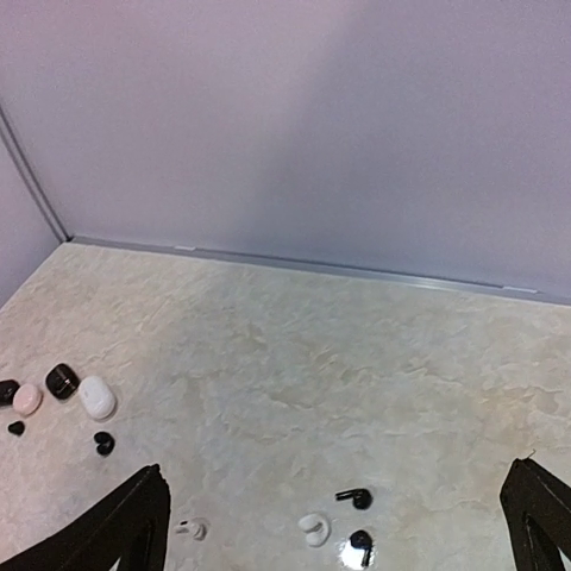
Horizontal side of the white earbud at pixel column 315, row 526 where the fingertips appear: right
To line up with the black earbud at pixel column 361, row 496, the gripper should sidestep right.
